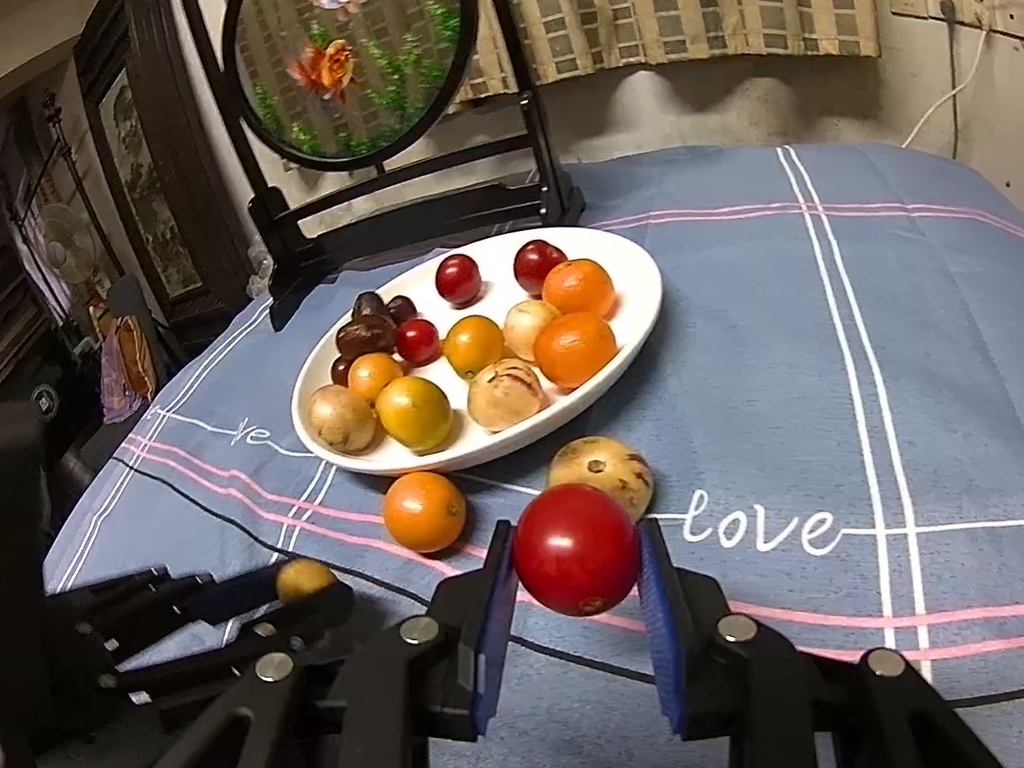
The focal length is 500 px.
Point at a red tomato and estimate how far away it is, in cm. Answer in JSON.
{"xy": [575, 540], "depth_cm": 10.3}
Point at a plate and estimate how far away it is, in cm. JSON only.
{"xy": [638, 283], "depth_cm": 31.0}
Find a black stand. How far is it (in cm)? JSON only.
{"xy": [304, 261], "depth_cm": 52.3}
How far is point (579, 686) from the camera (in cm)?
16.3
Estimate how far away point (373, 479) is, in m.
0.27
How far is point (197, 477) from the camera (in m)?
0.32
